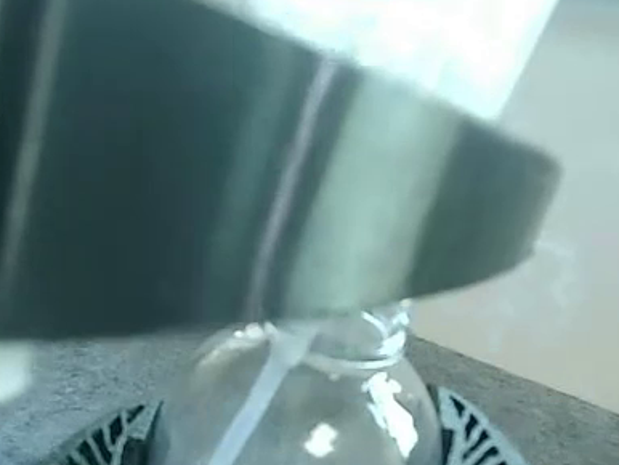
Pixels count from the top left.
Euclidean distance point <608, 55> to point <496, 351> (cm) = 19
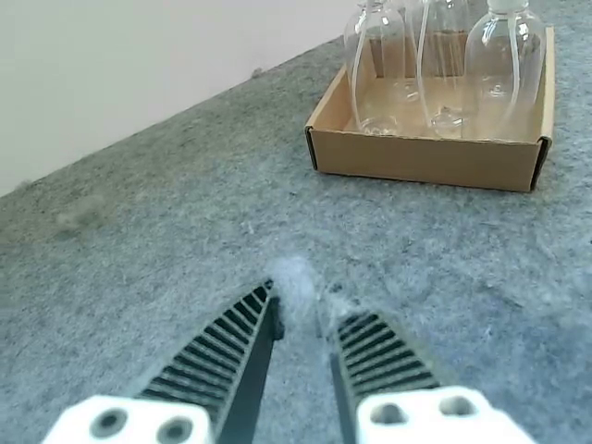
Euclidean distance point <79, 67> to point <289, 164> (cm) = 23
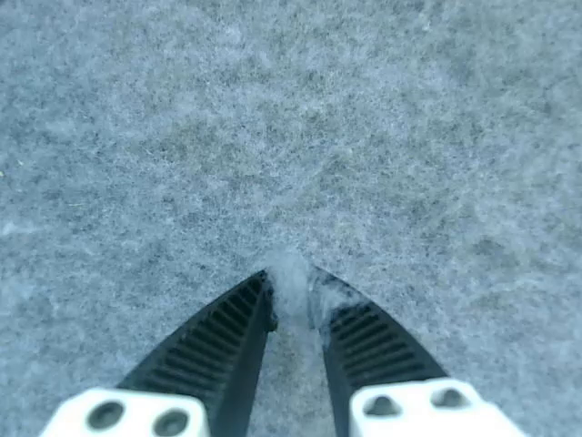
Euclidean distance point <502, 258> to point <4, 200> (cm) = 17
